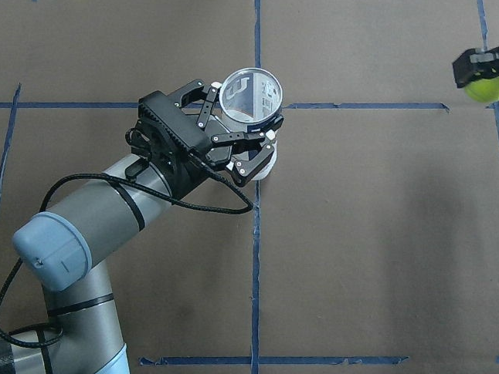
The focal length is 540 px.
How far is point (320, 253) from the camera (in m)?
0.813
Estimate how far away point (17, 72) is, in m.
0.914
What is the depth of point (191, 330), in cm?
76.8
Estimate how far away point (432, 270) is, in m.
0.803
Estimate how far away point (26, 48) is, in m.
0.931
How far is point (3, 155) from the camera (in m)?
0.858
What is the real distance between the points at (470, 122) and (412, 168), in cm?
13.3
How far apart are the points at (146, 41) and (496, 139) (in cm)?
61.2
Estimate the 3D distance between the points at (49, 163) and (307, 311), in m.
0.464
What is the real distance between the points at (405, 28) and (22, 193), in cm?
69.5
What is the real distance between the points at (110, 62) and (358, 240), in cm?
51.4
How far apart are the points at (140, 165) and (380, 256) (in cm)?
41.1
